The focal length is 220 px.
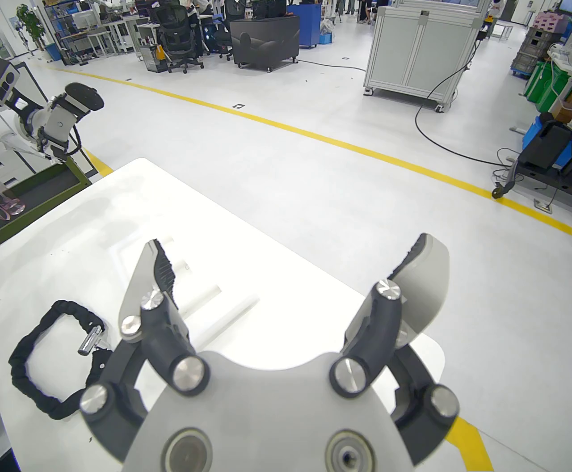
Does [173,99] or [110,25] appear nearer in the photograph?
[173,99]

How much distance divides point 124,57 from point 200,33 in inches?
90.11

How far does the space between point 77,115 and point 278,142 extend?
5.696 ft

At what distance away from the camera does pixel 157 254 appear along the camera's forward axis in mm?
104

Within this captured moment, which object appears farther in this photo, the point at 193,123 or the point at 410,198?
the point at 193,123

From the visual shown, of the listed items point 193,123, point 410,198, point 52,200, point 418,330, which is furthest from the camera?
point 193,123

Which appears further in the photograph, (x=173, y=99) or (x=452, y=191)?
(x=173, y=99)

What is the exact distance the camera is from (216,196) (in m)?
1.497

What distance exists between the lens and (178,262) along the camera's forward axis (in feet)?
1.468

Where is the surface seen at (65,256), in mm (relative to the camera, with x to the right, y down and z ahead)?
(-533, 73, 499)

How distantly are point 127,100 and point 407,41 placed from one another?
11.615 feet

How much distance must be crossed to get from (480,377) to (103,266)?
4.512 feet

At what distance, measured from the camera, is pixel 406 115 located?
234.5cm

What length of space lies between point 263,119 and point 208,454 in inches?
101.45

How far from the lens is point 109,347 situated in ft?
1.220

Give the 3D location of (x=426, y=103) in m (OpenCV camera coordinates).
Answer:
(1.895, -1.592, 2.578)

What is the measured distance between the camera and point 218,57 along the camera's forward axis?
437.5 cm

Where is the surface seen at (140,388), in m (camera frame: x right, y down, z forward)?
(-0.232, 0.272, 0.337)

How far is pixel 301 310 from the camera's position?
0.401m

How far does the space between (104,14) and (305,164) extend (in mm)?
5944

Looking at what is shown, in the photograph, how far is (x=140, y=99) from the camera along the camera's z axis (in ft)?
9.171

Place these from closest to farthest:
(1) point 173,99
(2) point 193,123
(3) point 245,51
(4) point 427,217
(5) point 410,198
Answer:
(4) point 427,217, (5) point 410,198, (2) point 193,123, (1) point 173,99, (3) point 245,51

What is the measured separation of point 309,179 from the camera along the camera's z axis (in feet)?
5.310
